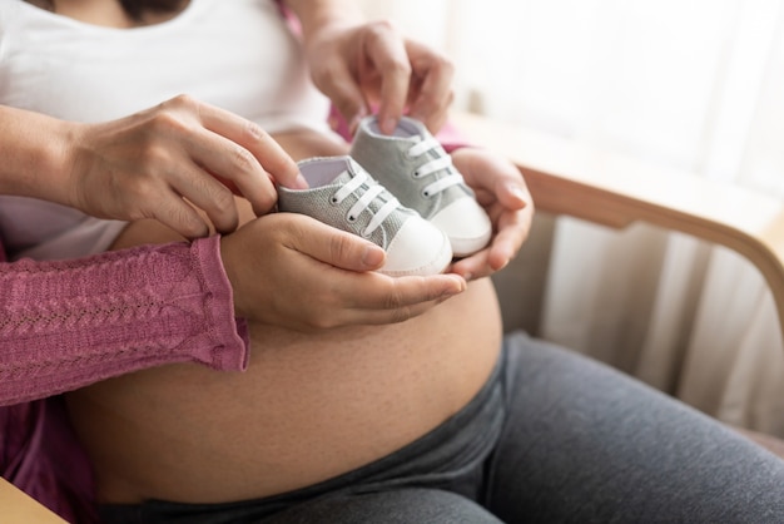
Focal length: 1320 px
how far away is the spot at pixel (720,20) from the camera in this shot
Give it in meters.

~1.098 meters

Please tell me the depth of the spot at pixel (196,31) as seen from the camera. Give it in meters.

~0.958 meters

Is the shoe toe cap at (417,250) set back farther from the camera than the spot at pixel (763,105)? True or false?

False

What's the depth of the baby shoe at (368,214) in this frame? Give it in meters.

~0.817 meters

